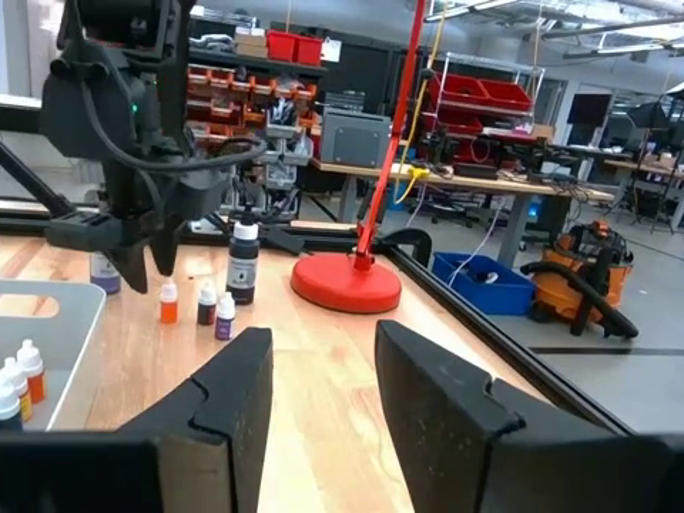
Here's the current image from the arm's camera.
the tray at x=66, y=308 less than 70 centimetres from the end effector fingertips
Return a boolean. true
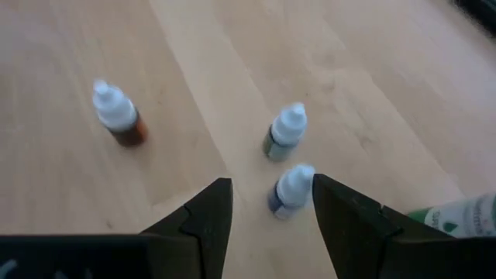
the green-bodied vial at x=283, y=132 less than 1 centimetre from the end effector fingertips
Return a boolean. false
